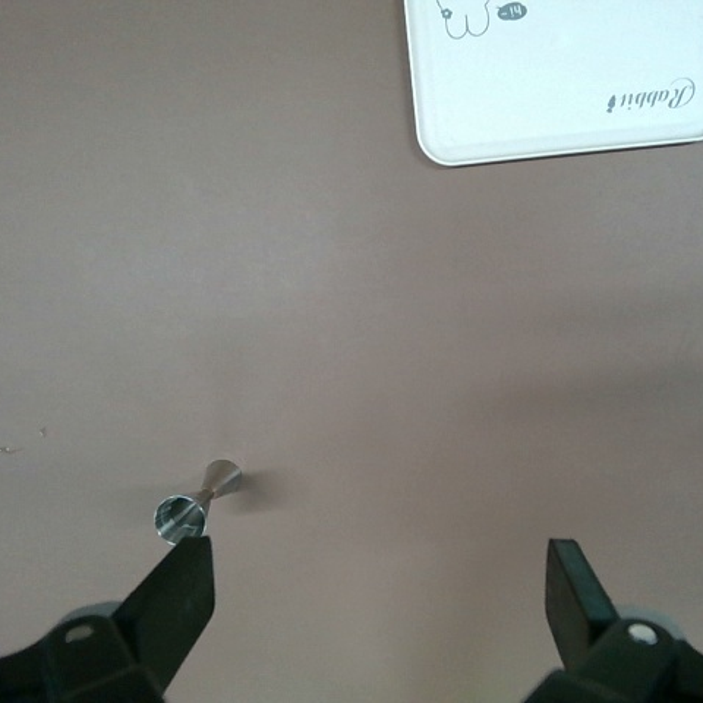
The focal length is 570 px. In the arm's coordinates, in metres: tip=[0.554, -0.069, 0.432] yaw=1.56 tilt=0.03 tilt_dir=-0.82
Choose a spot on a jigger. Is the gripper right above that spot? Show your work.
Jigger: pixel (195, 506)
Going straight down, the gripper lands at: (414, 372)
Offset right in the image ≈ -0.199 m
Offset up in the image ≈ -0.106 m
Image right, in the arm's axes = (cos(yaw), sin(yaw)) = (cos(1.56), sin(1.56)) = (0.011, 1.000)
Image up, in the arm's axes = (-sin(yaw), cos(yaw)) = (-1.000, 0.011)
Move = offset right × image right + offset up × image up = -0.199 × (0.011, 1.000) + (-0.106) × (-1.000, 0.011) = (0.104, -0.200) m
New position = tip + move = (0.554, -0.069) + (0.104, -0.200) = (0.658, -0.269) m
Length of the move = √(0.104² + (-0.200)²) = 0.225 m
Lined up (within 0.02 m)? 0.225 ≥ 0.02, so no
